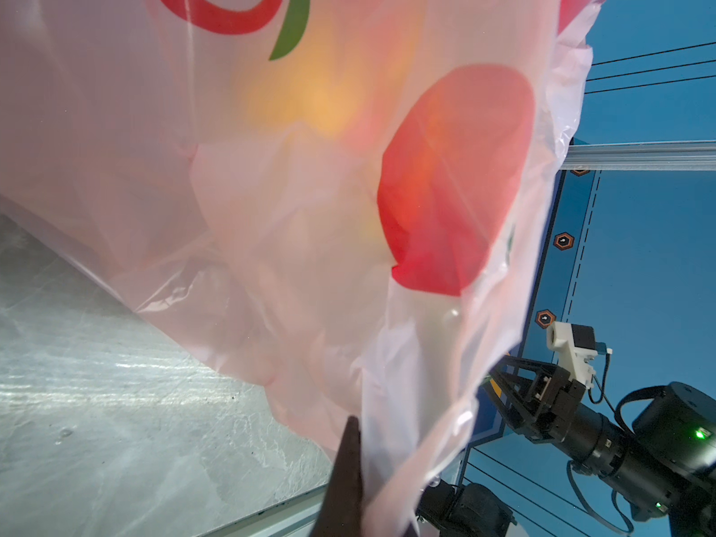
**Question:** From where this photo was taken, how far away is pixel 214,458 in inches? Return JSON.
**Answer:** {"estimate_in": 8.9}

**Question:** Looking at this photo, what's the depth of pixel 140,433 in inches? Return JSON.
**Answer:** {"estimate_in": 7.3}

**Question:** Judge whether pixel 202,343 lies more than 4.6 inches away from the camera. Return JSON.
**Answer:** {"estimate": true}

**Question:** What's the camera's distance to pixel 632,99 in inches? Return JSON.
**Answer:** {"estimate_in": 22.2}

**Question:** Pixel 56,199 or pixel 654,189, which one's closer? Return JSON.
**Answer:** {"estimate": "pixel 56,199"}

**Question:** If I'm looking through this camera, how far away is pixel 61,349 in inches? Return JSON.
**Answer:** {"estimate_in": 5.9}

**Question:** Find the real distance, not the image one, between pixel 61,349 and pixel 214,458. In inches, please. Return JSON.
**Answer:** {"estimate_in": 5.0}

